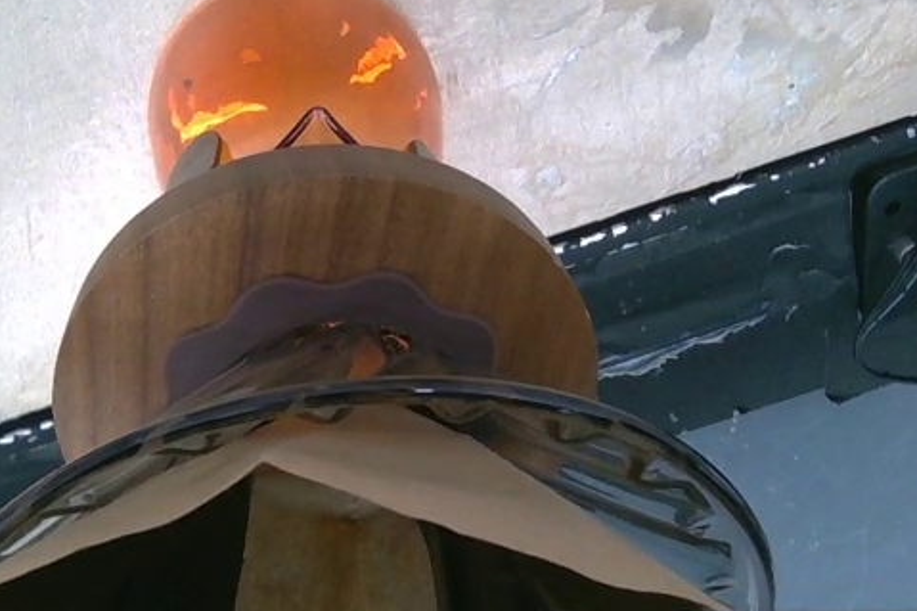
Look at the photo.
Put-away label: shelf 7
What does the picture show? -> A clear glass dripper with a brown paper filter sits in a round wooden holder, with a rounded orange object beyond it on a worn, pale surface.
I need to know which of the orange vessel @ (293, 39) and the brown paper coffee filter @ (393, 456) is closer to the gripper fingertips. -> the brown paper coffee filter
Are my finger tips less than 2 centimetres off from the wooden collar @ (316, 240)? (yes/no) -> no
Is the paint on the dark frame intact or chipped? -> Chipped and scratched
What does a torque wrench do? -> It tightens a bolt or nut to a set amount of turning force.
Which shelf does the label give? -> Shelf 7
